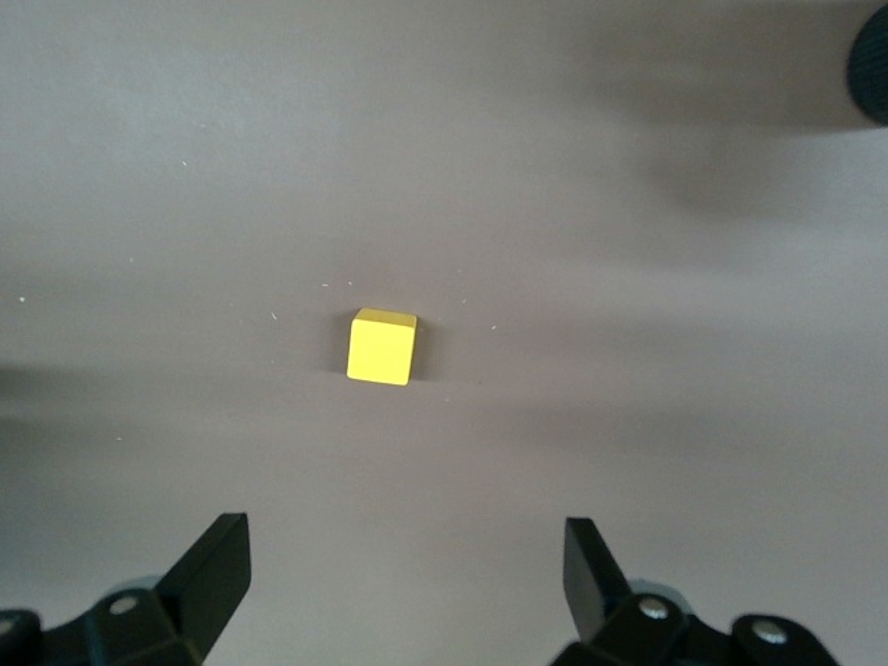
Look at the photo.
Find the true width of the yellow block. A gripper closing on the yellow block needs an opening of about 4.9 centimeters.
How far away does the yellow block sit from the point where this was shot? The distance between the camera and the yellow block comes out to 42.8 centimeters.
